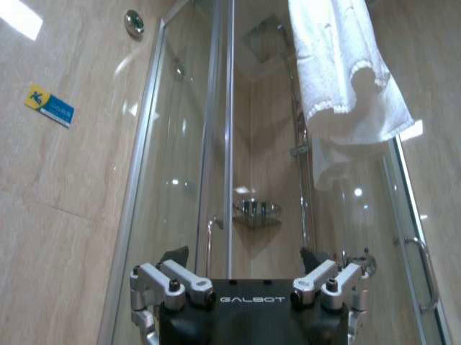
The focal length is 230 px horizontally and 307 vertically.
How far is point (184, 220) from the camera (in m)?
0.71
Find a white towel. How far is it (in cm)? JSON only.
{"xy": [354, 106], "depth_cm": 56.5}
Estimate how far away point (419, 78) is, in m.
1.19
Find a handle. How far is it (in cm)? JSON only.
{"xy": [431, 305], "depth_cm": 60.7}
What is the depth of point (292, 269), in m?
1.31
